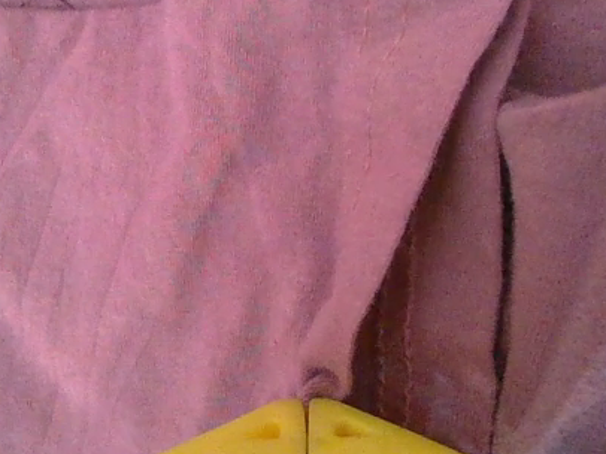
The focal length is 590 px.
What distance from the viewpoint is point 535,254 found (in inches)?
3.18

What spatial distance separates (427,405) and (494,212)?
3.2 cm

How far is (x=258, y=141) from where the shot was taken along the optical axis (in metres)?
0.101

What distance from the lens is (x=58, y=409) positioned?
141mm

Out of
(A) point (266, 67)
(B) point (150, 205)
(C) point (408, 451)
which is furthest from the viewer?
(B) point (150, 205)

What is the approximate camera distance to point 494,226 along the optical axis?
0.083 metres

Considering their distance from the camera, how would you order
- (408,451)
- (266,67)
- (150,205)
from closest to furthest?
(408,451)
(266,67)
(150,205)

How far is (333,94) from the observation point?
93 millimetres

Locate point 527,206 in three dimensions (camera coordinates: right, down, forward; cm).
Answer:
(3.1, -0.3, 8.0)

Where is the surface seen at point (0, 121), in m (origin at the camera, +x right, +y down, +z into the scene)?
(-0.072, -0.025, 0.139)

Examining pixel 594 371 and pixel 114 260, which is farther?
pixel 114 260

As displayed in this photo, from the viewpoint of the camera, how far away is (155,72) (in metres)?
0.117

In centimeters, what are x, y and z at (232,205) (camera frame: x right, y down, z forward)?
(-1.3, -0.4, 10.6)

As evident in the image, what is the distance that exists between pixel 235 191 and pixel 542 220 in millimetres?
52

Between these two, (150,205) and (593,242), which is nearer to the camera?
(593,242)

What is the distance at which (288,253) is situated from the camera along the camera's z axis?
0.101 meters

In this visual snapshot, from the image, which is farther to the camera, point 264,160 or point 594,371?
point 264,160

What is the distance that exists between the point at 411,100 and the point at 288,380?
52mm

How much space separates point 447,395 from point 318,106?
49mm

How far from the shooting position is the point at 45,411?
143 mm

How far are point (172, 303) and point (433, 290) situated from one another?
0.054 metres

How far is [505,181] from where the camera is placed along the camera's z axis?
8.3 centimetres

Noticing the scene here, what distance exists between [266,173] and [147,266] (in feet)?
0.114
